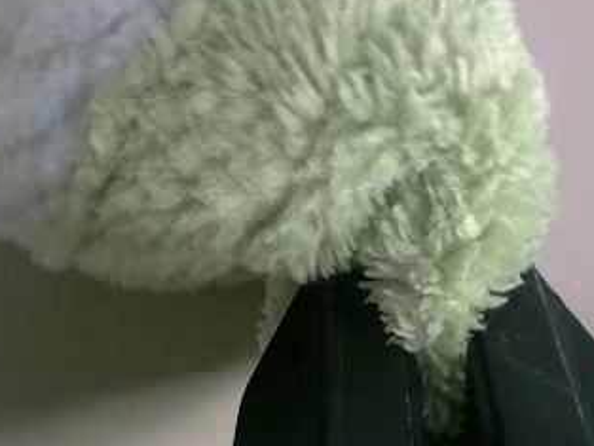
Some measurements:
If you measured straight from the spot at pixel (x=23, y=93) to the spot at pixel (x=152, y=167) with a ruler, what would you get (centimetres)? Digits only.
1.5
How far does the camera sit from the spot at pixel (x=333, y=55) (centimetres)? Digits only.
6.5
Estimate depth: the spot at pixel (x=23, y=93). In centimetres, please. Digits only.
7.2
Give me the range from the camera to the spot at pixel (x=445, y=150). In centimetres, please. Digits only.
6.7
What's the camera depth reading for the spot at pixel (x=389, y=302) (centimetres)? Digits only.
6.8
